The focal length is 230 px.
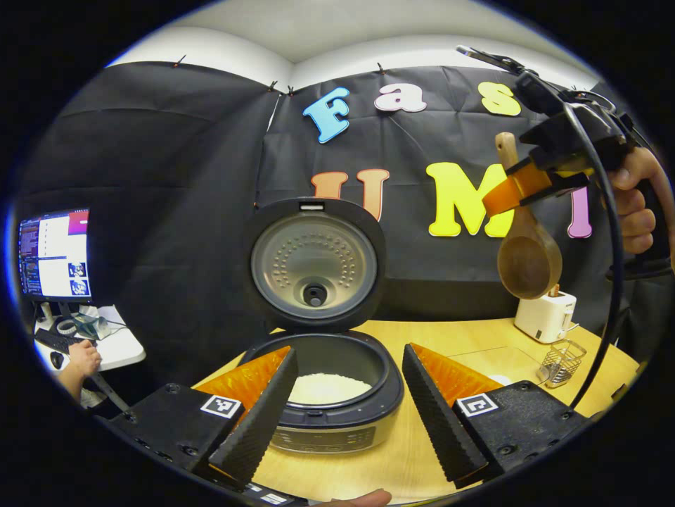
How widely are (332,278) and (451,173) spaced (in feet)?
2.007

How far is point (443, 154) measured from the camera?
64.9cm

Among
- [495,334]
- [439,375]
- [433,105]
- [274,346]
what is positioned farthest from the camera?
[433,105]

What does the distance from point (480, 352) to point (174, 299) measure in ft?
3.309

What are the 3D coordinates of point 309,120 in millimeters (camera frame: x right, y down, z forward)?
(-141, -695, 853)

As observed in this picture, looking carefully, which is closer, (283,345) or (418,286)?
(283,345)

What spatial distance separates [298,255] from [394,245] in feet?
1.640

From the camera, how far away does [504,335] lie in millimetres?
494

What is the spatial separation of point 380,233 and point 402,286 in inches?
19.77

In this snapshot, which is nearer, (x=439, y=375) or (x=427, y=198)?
(x=439, y=375)

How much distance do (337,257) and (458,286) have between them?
557mm

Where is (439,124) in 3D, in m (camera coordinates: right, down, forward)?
(0.369, -0.548, 0.638)

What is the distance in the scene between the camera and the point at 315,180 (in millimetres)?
844

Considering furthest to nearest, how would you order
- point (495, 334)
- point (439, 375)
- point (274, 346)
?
1. point (495, 334)
2. point (274, 346)
3. point (439, 375)

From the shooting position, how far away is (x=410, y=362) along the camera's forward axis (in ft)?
0.393

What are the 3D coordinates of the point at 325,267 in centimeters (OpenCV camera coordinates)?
(-1.8, 2.3, 32.5)

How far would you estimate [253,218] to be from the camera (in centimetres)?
27.1

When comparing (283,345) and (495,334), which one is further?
(495,334)

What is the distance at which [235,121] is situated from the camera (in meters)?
0.766

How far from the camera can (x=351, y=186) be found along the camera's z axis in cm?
79.9

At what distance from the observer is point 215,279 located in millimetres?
787

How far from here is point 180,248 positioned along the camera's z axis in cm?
68.0

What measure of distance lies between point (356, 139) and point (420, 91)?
0.388 meters
